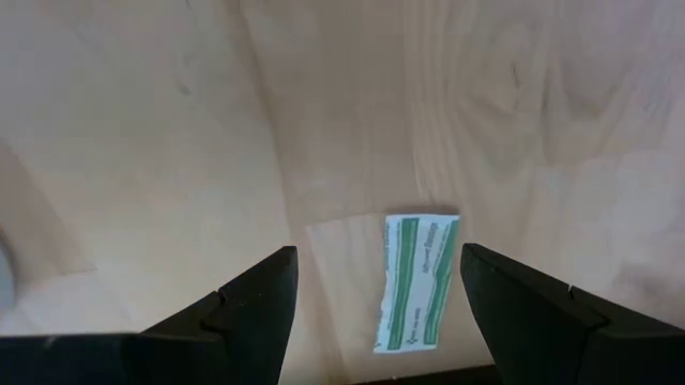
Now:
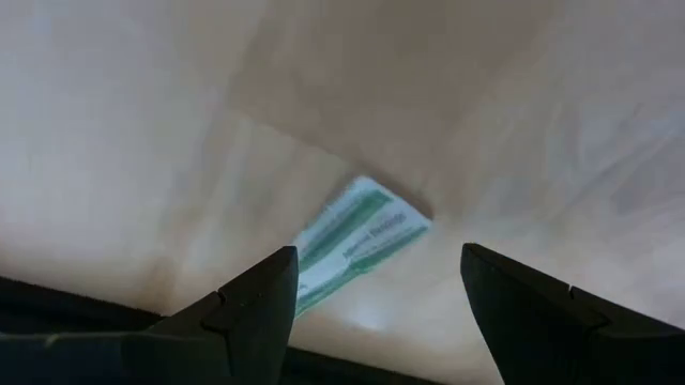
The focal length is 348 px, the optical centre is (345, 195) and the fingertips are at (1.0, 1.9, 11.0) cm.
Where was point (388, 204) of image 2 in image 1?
[420, 221]
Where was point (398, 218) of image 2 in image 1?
[433, 226]
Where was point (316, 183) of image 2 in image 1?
[367, 237]
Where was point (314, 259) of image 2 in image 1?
[406, 286]
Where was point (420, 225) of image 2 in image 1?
[451, 221]
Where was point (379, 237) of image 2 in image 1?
[434, 246]
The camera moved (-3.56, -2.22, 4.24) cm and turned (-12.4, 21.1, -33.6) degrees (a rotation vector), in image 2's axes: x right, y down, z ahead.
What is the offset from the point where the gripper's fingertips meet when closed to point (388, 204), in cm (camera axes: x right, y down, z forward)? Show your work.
In image 1: (420, 221)
Lens distortion: small
With the camera's turn undone = (420, 221) rotated by (12.4, -21.1, 33.6) degrees = (292, 149)
Shift in x = 292 - 388 = -96 px
Pixels from centre = 292 - 345 = -53 px
Depth = (focal length * move right - pixels from centre * move ahead) / shift = (348 * (-3.56) - (-53) * 4.24) / (-96) = (-1238.88 - (-224.72)) / (-96) = -1014.16 / (-96) = 10.6 cm
Right of the camera = (x - centre x) * depth / focal length = (388 - 345) * 10.6 / 348 = 1.3 cm
Down from the camera = (y - centre y) * depth / focal length = (204 - 195) * 10.6 / 348 = 0.3 cm
Offset = (right, down, depth) - fingertips = (1.3, 0.3, 10.6) - (1.0, 1.9, 11.0) = (0.3, -1.6, -0.4) cm
If I closed now, would that point be between the fingertips? maybe
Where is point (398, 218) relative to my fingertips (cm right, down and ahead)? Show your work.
In image 1: (433, 226)
Lens distortion: small
With the camera's turn undone = (433, 226) rotated by (12.4, -21.1, 33.6) degrees = (300, 160)
Shift in x = 300 - 398 = -98 px
Pixels from centre = 300 - 345 = -45 px
Depth = (focal length * move right - pixels from centre * move ahead) / shift = (348 * (-3.56) - (-45) * 4.24) / (-98) = (-1238.88 - (-190.8)) / (-98) = -1048.08 / (-98) = 10.7 cm
Right of the camera = (x - centre x) * depth / focal length = (398 - 345) * 10.7 / 348 = 1.6 cm
Down from the camera = (y - centre y) * depth / focal length = (218 - 195) * 10.7 / 348 = 0.7 cm
Offset = (right, down, depth) - fingertips = (1.6, 0.7, 10.7) - (1.0, 1.9, 11.0) = (0.6, -1.2, -0.3) cm
If I closed now, would that point be between the fingertips? maybe
